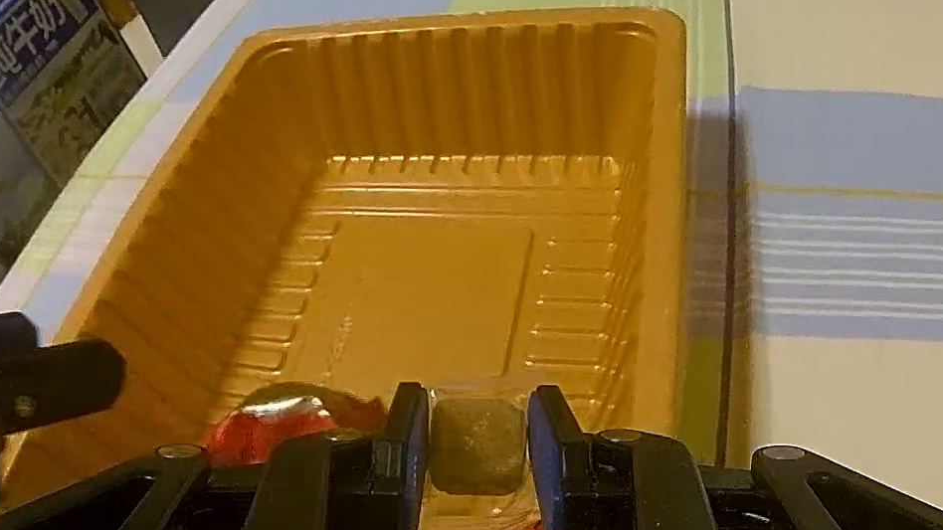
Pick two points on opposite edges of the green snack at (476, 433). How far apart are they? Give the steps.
Actual span ≈ 1.7 cm
Opposite edges: (476, 397), (476, 494)
Apparent span = 494 - 397 = 97 px
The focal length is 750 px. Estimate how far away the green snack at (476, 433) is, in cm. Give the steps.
Distance = focal length * actual span / apparent span = 750 * 1.7 / 97 = 13.1 cm
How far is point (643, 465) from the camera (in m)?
0.087
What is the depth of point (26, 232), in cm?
75.0
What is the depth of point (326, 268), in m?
0.329
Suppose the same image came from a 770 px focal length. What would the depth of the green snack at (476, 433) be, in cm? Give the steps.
Distance = focal length * actual span / apparent span = 770 * 1.7 / 97 = 13.5 cm
